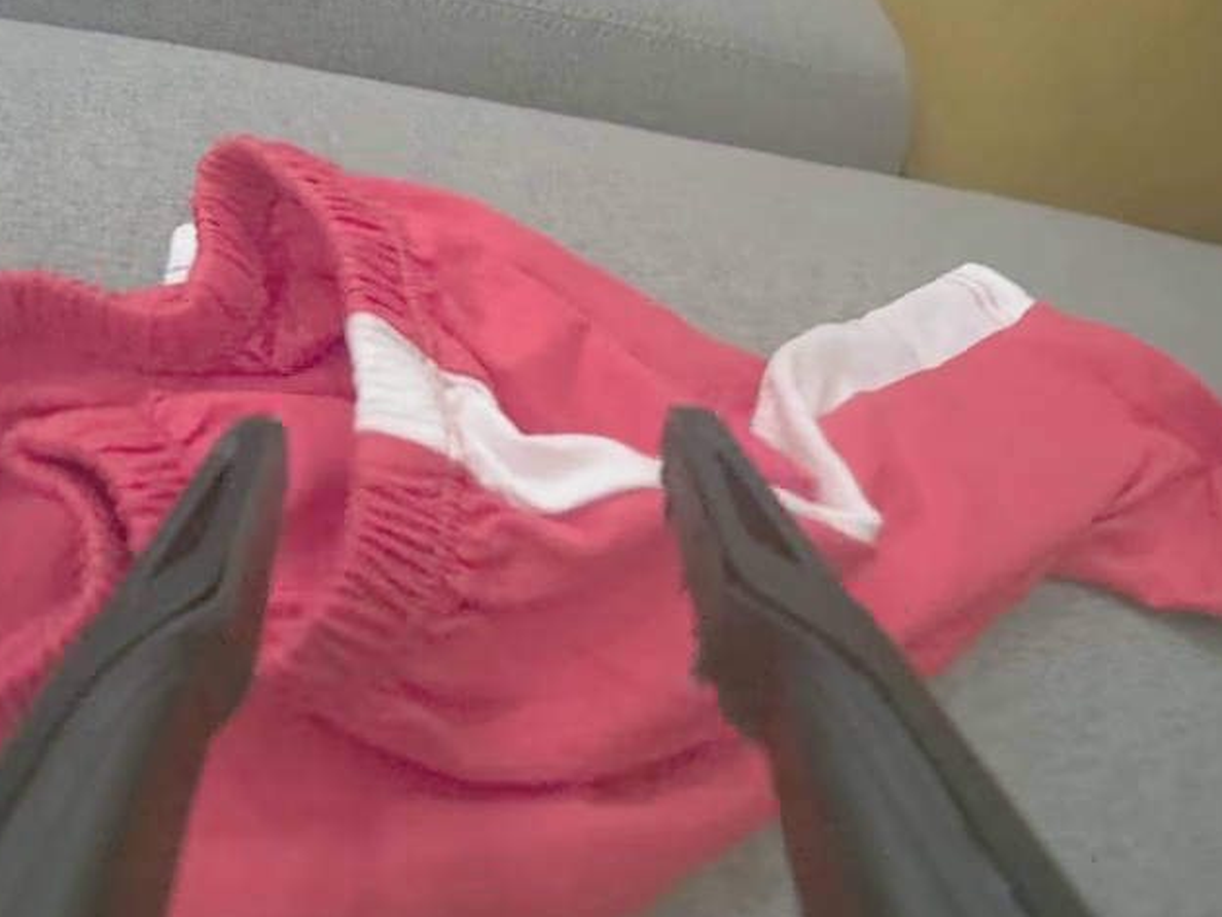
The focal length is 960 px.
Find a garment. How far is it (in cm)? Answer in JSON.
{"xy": [975, 435], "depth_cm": 23.9}
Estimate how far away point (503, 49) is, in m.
0.465
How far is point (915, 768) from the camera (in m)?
0.063
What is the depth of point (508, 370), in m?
0.159
